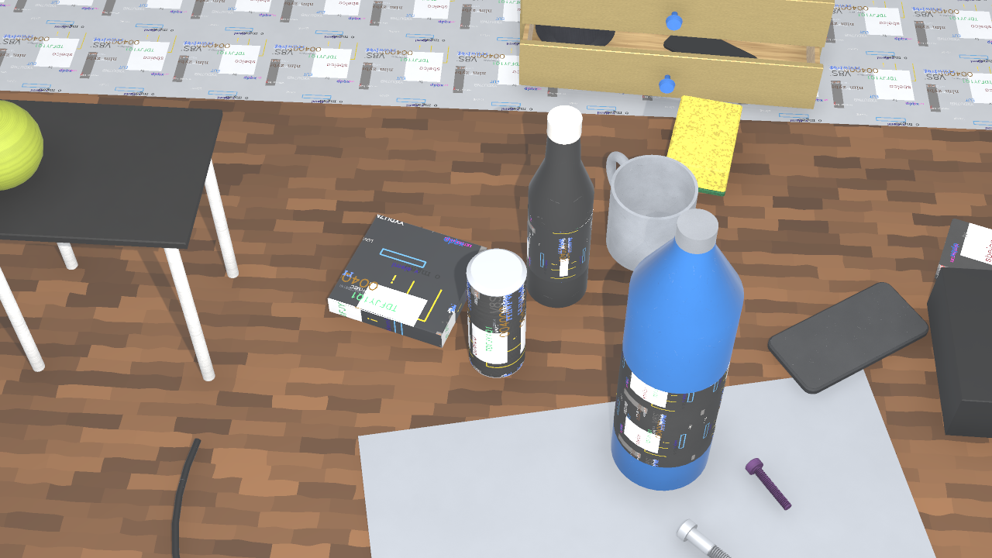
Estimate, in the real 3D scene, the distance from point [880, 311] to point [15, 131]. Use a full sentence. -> The estimated distance from point [15, 131] to point [880, 311] is 0.8 meters.
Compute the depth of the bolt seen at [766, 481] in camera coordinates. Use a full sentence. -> The distance between the lens and the bolt seen at [766, 481] is 1.2 meters.
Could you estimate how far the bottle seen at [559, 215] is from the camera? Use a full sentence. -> The bottle seen at [559, 215] appears at a camera distance of 1.2 meters.
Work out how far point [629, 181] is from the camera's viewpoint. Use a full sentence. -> The camera depth at point [629, 181] is 1.4 meters.
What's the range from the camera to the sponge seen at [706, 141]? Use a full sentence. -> Seen from the camera, the sponge seen at [706, 141] lies at a depth of 1.4 meters.
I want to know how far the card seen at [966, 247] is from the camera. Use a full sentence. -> In camera coordinates, the card seen at [966, 247] has a depth of 1.4 meters.
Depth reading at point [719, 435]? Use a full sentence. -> Relative to the camera, point [719, 435] sits at a depth of 1.3 meters.
